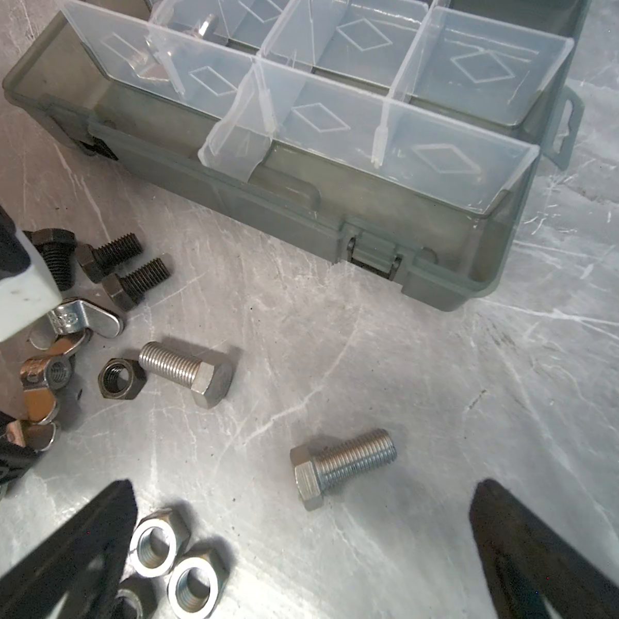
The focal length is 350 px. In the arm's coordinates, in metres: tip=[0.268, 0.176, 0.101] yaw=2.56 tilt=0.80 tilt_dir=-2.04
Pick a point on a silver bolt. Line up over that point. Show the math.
Silver bolt: pixel (367, 452)
Where the gripper would land: (314, 468)
Offset right in the picture: about 0.024 m
Offset up in the picture: about 0.005 m
Picture right, in the arm's axes = (cos(yaw), sin(yaw)) = (cos(2.56), sin(2.56)) = (-0.836, 0.549)
Picture up, in the arm's axes = (-sin(yaw), cos(yaw)) = (-0.549, -0.836)
Move = offset right * picture right + offset up * picture up = 0.024 * (-0.836, 0.549) + 0.005 * (-0.549, -0.836) = (-0.023, 0.009) m
Target = tip + move = (0.268, 0.176) + (-0.023, 0.009) = (0.245, 0.185) m
Length of the move = sqrt((-0.023)^2 + 0.009^2) = 0.025 m
Already lined up (within 0.02 m)? 0.025 >= 0.02, so no
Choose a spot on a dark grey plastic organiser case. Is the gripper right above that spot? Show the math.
Dark grey plastic organiser case: pixel (339, 194)
Where the gripper would land: (314, 468)
Offset right in the picture: about 0.016 m
Offset up in the picture: about 0.147 m
Picture right, in the arm's axes = (cos(yaw), sin(yaw)) = (cos(2.56), sin(2.56)) = (-0.836, 0.549)
Picture up, in the arm's axes = (-sin(yaw), cos(yaw)) = (-0.549, -0.836)
Move = offset right * picture right + offset up * picture up = 0.016 * (-0.836, 0.549) + 0.147 * (-0.549, -0.836) = (-0.094, -0.114) m
Target = tip + move = (0.268, 0.176) + (-0.094, -0.114) = (0.174, 0.062) m
Length of the move = sqrt((-0.094)^2 + (-0.114)^2) = 0.148 m
Lined up (within 0.02 m)? 0.148 >= 0.02, so no
